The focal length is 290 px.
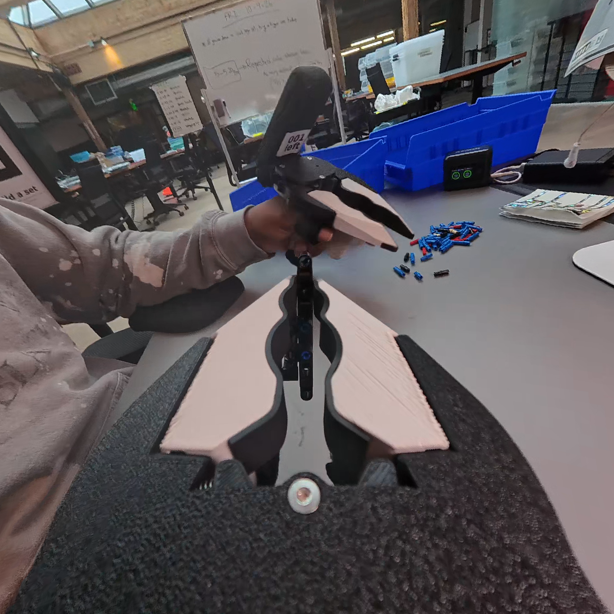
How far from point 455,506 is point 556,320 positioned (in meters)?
0.26

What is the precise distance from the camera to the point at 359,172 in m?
0.51

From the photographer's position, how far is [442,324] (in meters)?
0.27

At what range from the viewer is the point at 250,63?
204.1cm

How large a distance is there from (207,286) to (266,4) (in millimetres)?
2433

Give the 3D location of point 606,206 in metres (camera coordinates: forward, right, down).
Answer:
(0.345, 0.355, -0.120)

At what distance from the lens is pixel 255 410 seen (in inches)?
2.80

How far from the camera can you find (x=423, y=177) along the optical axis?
22.58 inches

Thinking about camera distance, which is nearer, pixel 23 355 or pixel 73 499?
pixel 73 499

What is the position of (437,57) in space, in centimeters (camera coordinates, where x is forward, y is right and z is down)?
(364.2, 162.5, -311.3)

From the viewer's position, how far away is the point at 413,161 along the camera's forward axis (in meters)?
0.55

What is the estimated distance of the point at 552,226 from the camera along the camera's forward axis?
0.36m

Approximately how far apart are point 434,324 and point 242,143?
2.94 meters

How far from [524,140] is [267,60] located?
215.0 cm

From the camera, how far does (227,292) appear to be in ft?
1.36

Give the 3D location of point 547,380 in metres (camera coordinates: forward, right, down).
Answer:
(0.203, 0.168, 0.052)

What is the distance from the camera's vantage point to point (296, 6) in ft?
6.29

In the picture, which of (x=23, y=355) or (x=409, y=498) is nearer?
(x=409, y=498)

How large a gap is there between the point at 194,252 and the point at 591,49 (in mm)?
452

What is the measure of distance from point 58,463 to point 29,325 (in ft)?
0.50
